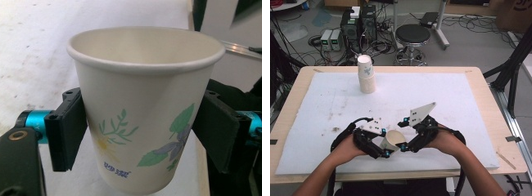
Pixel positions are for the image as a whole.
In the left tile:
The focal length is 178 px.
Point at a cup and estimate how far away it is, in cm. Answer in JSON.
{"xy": [141, 101], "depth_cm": 6.3}
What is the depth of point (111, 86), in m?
0.06
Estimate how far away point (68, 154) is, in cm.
7.6
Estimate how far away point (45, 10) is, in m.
0.25
